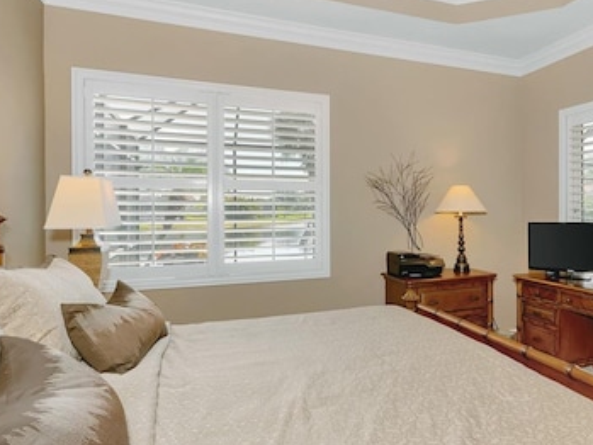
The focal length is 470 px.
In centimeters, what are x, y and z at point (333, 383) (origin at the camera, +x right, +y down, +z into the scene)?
(14, 55, 163)

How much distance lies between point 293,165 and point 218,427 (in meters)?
2.75

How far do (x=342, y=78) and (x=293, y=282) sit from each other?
1777 mm

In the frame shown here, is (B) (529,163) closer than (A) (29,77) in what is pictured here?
No

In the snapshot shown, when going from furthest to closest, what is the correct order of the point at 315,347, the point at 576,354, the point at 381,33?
the point at 381,33
the point at 576,354
the point at 315,347

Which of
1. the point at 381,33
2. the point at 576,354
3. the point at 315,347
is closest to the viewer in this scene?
the point at 315,347

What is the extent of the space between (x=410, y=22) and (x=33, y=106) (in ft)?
8.82

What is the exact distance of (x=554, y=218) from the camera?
391cm

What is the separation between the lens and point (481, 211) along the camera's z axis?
12.1ft

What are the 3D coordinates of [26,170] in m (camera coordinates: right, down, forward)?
(-1.58, -0.32, 3.23)

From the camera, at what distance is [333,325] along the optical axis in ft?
7.73

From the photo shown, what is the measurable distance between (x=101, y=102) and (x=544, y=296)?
3.54m

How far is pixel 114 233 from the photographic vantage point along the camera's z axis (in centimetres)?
366

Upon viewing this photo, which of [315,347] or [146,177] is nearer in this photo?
[315,347]

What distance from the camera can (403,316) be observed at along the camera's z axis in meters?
2.43

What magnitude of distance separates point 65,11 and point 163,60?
653 mm

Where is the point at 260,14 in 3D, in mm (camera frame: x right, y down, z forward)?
(-239, -1606, 3679)

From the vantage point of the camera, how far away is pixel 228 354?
203 centimetres

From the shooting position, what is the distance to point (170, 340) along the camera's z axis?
2252 mm

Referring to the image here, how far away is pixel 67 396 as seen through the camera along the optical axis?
1166 millimetres

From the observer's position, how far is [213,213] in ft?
12.5

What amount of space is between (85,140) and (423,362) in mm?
2870

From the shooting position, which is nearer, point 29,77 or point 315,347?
point 315,347
